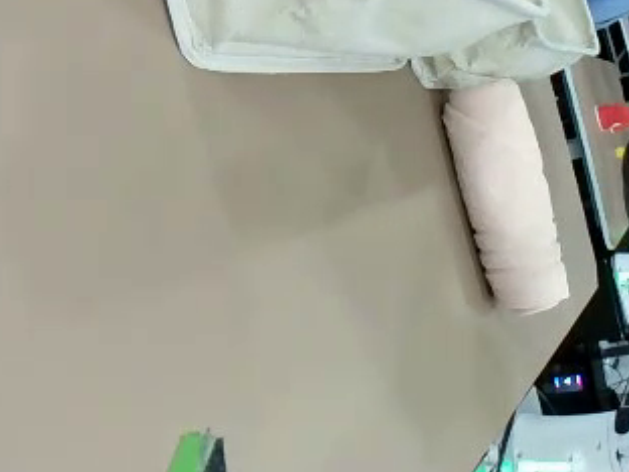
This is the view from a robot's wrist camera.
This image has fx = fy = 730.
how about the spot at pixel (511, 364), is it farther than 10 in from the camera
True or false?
true
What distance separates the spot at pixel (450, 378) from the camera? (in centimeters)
about 55.6 cm
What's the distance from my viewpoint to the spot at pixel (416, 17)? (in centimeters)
about 38.6 cm
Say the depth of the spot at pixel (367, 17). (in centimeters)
about 35.8 cm
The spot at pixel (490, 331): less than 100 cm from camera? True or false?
true
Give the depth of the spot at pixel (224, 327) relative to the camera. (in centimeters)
about 35.1 cm
